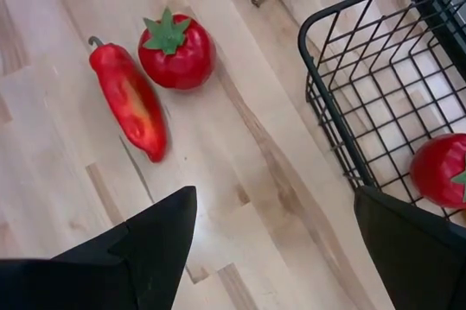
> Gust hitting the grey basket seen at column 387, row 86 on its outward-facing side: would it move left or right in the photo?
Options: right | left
left
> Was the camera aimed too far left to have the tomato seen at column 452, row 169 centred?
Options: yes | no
yes
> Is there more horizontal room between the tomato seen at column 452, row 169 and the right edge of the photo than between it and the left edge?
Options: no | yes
no
